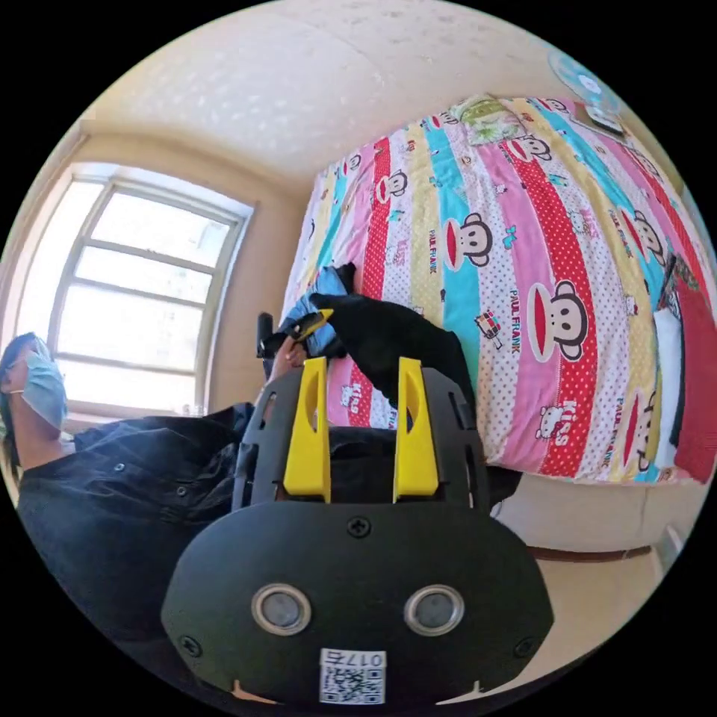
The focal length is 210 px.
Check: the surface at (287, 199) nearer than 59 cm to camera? No
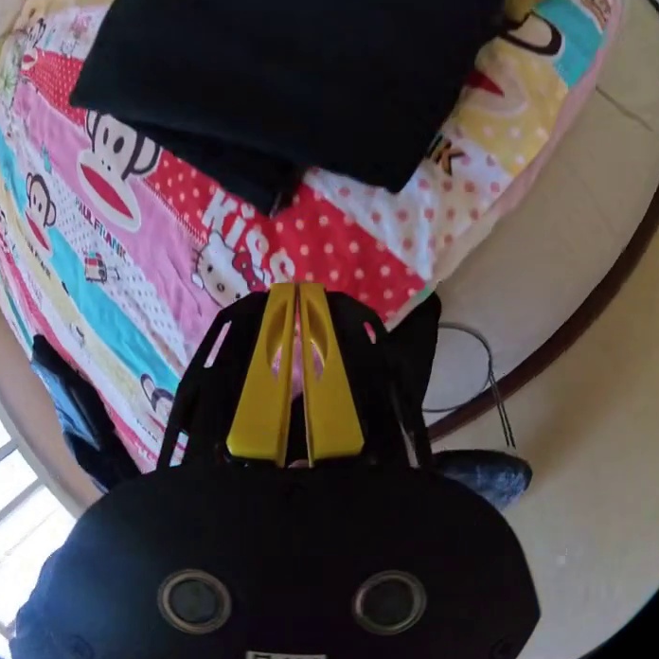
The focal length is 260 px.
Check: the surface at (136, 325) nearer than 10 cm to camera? No
